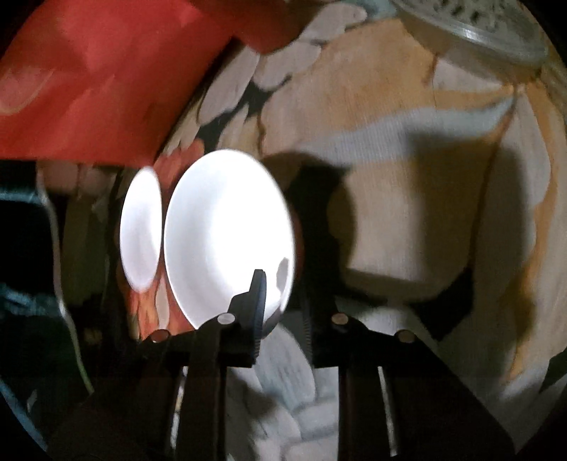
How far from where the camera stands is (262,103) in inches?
6.63

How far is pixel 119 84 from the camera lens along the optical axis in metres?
0.138

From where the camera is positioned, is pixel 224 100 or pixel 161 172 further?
pixel 161 172

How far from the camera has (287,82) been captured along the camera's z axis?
15.6 centimetres

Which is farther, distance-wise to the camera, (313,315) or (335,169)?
(335,169)

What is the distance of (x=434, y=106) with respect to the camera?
0.095 meters

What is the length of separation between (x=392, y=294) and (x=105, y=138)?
1.044ft

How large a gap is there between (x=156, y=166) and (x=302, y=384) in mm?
315

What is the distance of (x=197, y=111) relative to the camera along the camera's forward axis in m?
0.225

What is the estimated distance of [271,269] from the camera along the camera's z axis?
13.7cm

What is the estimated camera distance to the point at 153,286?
252 millimetres

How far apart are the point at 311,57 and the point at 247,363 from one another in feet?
0.700

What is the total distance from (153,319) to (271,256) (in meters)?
0.245

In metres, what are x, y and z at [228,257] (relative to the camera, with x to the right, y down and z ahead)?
(-0.037, 0.023, 0.153)

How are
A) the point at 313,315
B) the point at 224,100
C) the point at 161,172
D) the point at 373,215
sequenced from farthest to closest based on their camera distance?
the point at 161,172, the point at 224,100, the point at 373,215, the point at 313,315

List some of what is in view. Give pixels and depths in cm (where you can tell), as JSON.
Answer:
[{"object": "round perforated metal lid", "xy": [478, 25]}, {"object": "small bowl", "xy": [226, 233], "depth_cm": 15.3}]

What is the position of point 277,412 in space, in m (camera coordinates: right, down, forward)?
(-0.002, 0.165, 0.140)

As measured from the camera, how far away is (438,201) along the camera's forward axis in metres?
0.096
